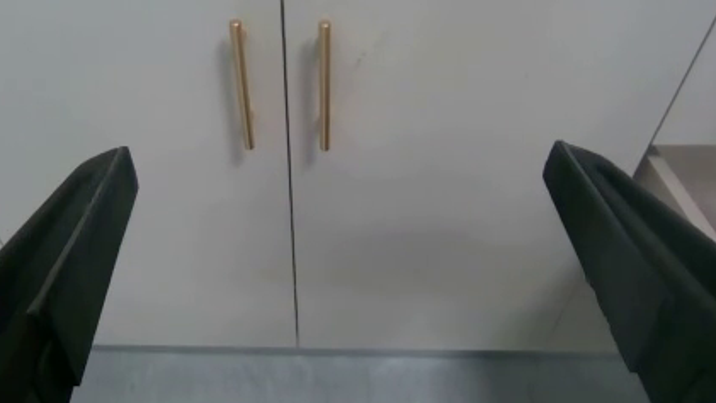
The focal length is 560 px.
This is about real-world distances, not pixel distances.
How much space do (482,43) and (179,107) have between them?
306 mm

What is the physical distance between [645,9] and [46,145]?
614mm

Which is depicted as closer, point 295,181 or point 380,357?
point 295,181

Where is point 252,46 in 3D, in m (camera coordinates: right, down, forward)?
(-0.101, -0.146, 0.509)

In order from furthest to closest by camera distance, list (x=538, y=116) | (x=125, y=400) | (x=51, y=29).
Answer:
(x=125, y=400) > (x=538, y=116) > (x=51, y=29)

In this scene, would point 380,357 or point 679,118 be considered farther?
point 380,357

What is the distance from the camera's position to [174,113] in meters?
0.56

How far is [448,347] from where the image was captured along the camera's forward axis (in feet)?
3.02

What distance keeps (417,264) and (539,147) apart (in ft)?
0.76

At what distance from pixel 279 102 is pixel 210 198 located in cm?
16.2

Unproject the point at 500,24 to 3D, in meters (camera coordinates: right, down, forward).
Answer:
(0.129, -0.163, 0.516)

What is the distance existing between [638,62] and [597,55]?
1.74 inches

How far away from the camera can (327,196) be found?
2.161 feet

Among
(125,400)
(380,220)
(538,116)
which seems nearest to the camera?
(538,116)

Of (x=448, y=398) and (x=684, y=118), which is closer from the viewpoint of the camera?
(x=684, y=118)

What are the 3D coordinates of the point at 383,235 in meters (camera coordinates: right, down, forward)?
(0.029, 0.043, 0.716)

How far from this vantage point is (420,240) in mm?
726

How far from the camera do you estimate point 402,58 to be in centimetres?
53.3

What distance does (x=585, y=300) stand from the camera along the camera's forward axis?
0.84m

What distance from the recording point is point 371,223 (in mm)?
698

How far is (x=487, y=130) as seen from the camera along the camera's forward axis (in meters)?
0.60

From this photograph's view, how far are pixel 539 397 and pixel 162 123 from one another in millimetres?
781

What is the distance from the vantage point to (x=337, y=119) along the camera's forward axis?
1.897ft
